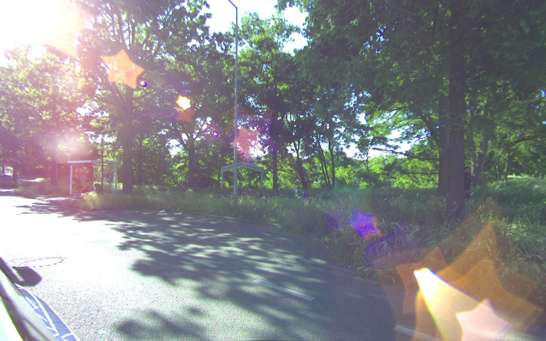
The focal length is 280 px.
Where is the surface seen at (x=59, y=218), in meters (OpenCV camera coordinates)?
(-7.67, 1.76, 10.41)

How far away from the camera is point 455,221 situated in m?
5.06

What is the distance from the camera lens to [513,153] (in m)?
28.6

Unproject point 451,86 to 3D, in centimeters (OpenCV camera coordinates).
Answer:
(348, -153, 540)

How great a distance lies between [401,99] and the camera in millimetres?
8887

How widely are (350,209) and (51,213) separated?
39.0 ft

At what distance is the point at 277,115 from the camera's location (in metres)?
17.9

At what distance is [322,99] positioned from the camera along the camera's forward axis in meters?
5.42

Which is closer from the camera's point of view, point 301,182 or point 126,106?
point 126,106

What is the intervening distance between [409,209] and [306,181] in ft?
63.1

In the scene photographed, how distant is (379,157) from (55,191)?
6521 cm

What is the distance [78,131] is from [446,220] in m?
27.2

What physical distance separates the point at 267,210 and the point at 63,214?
28.9 ft

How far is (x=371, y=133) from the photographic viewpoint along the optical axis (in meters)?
26.0

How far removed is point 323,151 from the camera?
74.4 ft

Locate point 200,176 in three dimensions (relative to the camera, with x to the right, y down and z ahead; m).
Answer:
(-6.18, 0.57, 25.73)

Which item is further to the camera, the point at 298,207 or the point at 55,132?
the point at 55,132

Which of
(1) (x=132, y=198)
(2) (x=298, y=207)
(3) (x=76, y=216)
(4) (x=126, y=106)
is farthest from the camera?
(4) (x=126, y=106)

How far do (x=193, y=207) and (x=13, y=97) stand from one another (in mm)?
20094

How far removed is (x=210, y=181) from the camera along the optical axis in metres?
27.2

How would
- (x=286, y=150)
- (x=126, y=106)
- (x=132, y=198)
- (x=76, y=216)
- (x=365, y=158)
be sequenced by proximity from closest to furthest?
(x=76, y=216) < (x=132, y=198) < (x=126, y=106) < (x=286, y=150) < (x=365, y=158)

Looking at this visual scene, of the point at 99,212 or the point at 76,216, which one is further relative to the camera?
the point at 99,212

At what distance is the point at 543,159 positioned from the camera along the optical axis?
42.5 m
